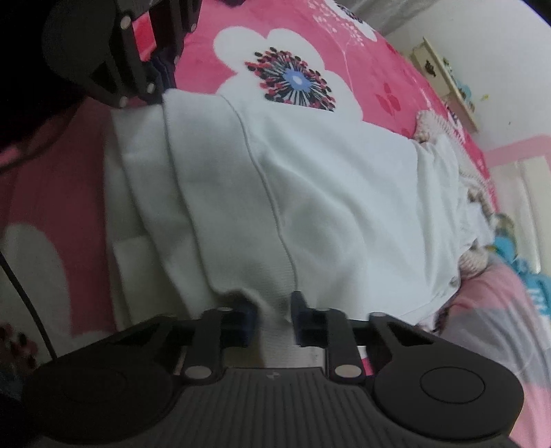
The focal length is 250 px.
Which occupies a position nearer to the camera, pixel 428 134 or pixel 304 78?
pixel 304 78

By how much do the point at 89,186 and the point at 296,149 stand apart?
0.196 meters

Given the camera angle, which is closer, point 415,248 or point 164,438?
point 164,438

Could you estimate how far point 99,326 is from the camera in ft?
0.517

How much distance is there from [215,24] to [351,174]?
0.962ft

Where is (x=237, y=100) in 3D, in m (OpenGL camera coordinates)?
(-0.036, 0.134, -0.232)

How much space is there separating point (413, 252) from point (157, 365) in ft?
1.145

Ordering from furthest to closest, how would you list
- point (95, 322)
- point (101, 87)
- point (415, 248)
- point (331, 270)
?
point (415, 248) > point (331, 270) > point (95, 322) > point (101, 87)

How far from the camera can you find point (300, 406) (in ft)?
0.145

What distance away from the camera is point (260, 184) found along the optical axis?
206mm

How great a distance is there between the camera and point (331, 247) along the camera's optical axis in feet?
0.719

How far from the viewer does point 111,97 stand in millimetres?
118

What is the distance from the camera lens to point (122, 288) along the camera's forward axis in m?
0.163

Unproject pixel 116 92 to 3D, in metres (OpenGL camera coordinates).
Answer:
(-0.098, 0.087, -0.120)

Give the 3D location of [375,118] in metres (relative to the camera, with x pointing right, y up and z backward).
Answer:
(0.192, 0.212, -0.415)

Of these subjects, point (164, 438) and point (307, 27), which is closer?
point (164, 438)

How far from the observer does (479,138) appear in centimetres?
102.1

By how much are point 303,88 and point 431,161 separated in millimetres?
288

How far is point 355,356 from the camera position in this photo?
0.061 metres

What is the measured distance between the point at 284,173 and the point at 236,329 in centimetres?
16.0

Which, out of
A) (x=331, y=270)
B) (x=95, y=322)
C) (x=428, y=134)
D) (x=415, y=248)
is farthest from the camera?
(x=428, y=134)

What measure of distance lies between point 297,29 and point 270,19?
0.185 ft

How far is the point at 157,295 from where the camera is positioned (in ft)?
0.554
